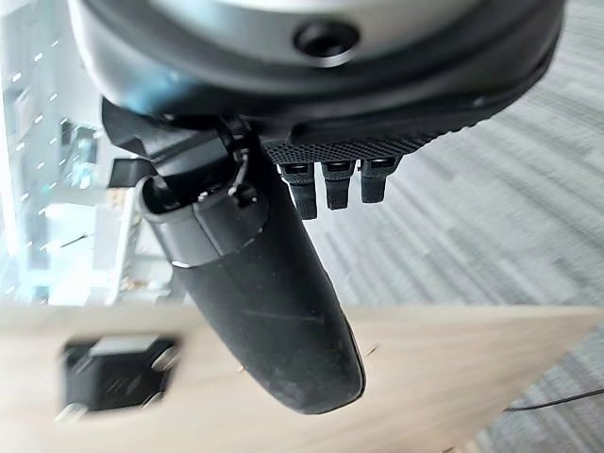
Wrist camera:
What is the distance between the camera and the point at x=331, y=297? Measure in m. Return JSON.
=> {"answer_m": 0.077}
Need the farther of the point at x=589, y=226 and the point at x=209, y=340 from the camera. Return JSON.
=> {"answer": "point at x=589, y=226"}
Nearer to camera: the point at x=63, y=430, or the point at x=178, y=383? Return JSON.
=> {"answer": "point at x=63, y=430"}
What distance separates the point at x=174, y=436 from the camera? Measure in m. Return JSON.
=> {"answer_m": 0.159}
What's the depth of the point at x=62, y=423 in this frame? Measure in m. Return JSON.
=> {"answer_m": 0.094}
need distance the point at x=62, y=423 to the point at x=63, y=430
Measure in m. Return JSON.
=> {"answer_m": 0.004}
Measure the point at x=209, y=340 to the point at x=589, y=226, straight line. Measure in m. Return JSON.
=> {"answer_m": 0.823}
